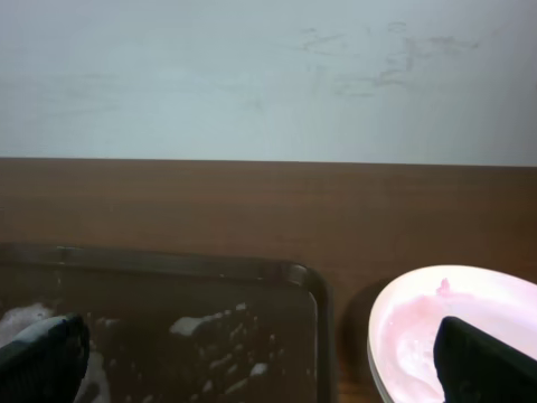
1. Distance-wise, which is closer to the fingertips: the white plate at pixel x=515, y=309 or the dark brown tray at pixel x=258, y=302?
the dark brown tray
